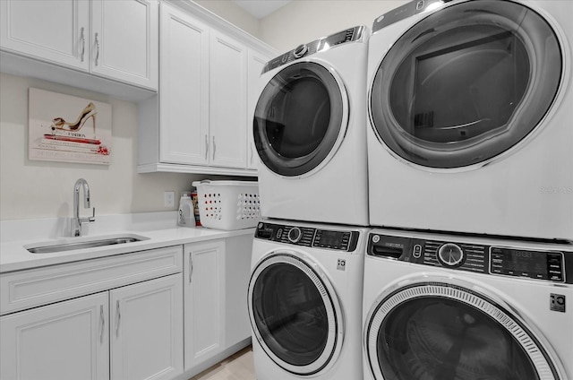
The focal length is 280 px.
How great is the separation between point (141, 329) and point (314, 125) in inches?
55.5

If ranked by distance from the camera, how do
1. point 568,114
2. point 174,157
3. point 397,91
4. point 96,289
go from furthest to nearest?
point 174,157 > point 96,289 > point 397,91 > point 568,114

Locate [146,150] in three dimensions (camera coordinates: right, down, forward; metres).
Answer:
(-1.01, -0.29, 2.03)

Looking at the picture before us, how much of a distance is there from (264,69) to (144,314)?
4.97ft

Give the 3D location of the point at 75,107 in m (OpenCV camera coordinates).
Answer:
(-1.34, -0.53, 1.80)

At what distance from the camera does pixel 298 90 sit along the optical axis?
1473mm

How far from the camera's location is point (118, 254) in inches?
55.0

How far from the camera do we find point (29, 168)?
5.36ft

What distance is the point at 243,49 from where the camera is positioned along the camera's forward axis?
2.49 m

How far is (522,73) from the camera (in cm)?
86

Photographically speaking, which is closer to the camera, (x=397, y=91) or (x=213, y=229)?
(x=397, y=91)

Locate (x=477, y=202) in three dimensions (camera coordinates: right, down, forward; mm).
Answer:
(640, 43, 943)

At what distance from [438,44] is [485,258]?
756mm

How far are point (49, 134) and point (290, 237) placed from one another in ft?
5.16

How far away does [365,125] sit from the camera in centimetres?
123

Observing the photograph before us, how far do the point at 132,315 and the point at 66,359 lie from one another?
0.30m

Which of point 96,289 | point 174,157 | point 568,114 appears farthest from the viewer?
point 174,157

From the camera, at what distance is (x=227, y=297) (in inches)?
76.7

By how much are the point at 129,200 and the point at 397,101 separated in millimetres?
1897

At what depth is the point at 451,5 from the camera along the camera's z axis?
97 centimetres

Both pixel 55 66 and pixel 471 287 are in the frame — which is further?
pixel 55 66

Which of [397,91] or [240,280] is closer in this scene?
[397,91]

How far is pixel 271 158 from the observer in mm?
1536
